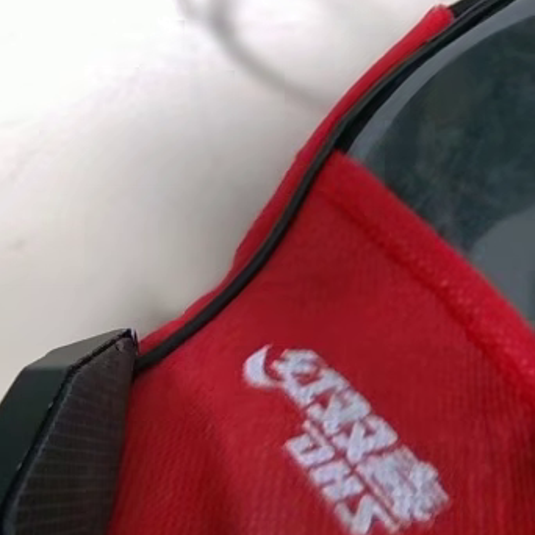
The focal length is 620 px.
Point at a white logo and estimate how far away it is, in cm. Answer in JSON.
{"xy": [373, 482], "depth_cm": 8.6}
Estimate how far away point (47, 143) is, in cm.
14.5
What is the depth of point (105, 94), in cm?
15.1
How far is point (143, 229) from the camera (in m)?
0.132
